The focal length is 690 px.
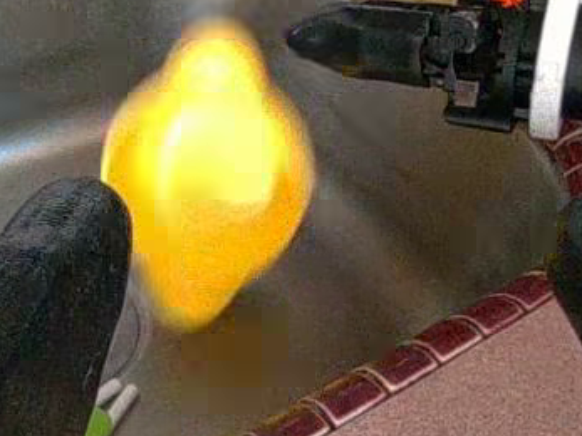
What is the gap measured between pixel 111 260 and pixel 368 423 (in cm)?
11.2

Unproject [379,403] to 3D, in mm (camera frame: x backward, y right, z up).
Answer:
(-187, 24, -50)

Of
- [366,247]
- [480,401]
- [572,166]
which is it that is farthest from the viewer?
[366,247]

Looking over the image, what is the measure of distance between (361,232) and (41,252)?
0.36 metres

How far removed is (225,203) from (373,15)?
100 mm

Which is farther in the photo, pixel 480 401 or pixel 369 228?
pixel 369 228

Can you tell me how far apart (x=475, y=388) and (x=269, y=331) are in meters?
0.22

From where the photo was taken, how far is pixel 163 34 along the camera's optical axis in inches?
17.69

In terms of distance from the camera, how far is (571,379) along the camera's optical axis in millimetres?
199

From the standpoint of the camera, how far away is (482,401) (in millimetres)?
190

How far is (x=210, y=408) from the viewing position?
36.2cm

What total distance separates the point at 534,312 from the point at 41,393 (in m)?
0.18

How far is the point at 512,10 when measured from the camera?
243 millimetres

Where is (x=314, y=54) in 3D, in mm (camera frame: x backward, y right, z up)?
(-287, 10, 71)

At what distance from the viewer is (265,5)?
0.44 metres

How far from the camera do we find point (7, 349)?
65 millimetres

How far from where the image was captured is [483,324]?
0.21m

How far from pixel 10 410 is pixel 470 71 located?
224mm

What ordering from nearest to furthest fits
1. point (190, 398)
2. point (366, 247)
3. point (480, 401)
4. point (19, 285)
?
point (19, 285), point (480, 401), point (190, 398), point (366, 247)

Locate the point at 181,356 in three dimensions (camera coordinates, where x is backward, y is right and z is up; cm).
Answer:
(-38.1, -6.0, -7.6)

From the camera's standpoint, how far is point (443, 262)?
38.7 centimetres

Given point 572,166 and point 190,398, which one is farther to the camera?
point 190,398
